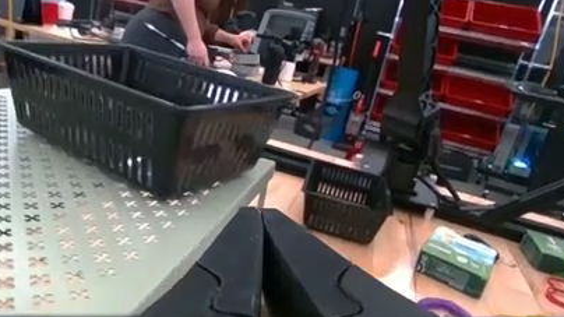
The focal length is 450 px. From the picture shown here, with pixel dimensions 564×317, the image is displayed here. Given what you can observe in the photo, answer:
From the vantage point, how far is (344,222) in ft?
1.913

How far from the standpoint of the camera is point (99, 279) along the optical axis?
0.153 metres

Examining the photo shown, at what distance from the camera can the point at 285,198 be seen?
0.677 meters

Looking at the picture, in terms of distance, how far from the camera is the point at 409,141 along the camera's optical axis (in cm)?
72.1

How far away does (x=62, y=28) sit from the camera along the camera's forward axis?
2.332 m

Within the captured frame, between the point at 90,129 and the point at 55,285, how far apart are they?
4.35 inches

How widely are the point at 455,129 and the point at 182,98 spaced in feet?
12.724

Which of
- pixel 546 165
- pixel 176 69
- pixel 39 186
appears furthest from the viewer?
pixel 546 165

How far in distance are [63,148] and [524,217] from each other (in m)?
0.735

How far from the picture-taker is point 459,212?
741mm

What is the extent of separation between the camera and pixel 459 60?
12.968 ft

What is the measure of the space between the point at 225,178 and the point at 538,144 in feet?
13.125

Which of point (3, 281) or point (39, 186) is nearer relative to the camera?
point (3, 281)

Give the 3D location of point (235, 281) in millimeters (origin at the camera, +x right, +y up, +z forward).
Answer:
(-7, -19, 69)

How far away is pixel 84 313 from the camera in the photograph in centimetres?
13.6

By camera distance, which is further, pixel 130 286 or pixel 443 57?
pixel 443 57

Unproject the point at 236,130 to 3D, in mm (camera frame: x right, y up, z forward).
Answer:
(-26, 16, 252)

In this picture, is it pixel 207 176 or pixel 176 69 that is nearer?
pixel 207 176

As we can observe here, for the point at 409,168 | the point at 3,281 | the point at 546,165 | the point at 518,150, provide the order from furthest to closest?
the point at 518,150
the point at 546,165
the point at 409,168
the point at 3,281

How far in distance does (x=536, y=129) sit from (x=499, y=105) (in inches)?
12.49

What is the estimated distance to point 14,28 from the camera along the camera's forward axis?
7.355 feet

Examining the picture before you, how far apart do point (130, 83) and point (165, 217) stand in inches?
6.64

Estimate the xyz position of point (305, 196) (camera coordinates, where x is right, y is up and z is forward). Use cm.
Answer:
(2.6, -4.7, 57.9)
